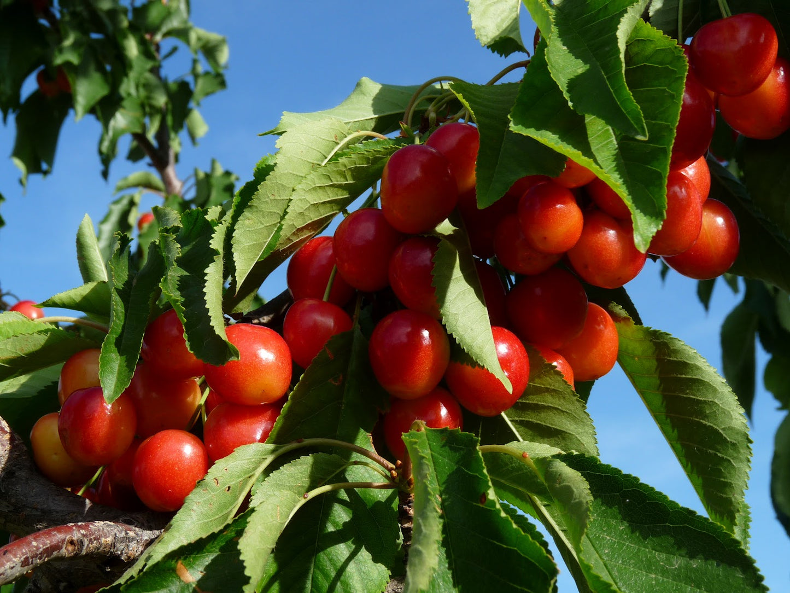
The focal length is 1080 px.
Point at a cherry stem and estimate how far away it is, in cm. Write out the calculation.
Position in the image: (75, 321)
Opposite edges: (35, 319), (109, 328)
Apparent size = √((109 − 35)² + (328 − 319)²) = 75 px
True size ≈ 2.1 cm
Distance from the camera = focal length × true size / apparent size = 1080 × 2.1 / 75 = 30.2 cm
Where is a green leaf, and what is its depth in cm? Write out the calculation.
Position in the image: (690, 415)
Opposite edges: (610, 309), (738, 521)
Apparent size = √((738 − 610)² + (521 − 309)²) = 248 px
True size ≈ 6.6 cm
Distance from the camera = focal length × true size / apparent size = 1080 × 6.6 / 248 = 28.7 cm
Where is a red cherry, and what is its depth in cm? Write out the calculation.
Position in the image: (485, 383)
Opposite edges: (461, 404), (525, 349)
Apparent size = √((525 − 461)² + (404 − 349)²) = 84 px
True size ≈ 2.1 cm
Distance from the camera = focal length × true size / apparent size = 1080 × 2.1 / 84 = 27.0 cm
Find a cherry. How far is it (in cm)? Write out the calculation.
Position in the image: (692, 124)
Opposite edges: (685, 166), (692, 72)
Apparent size = √((692 − 685)² + (166 − 72)²) = 94 px
True size ≈ 2.4 cm
Distance from the camera = focal length × true size / apparent size = 1080 × 2.4 / 94 = 27.6 cm
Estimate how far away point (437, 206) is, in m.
0.268
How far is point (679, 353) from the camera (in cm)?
29.1
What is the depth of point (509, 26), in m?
0.342
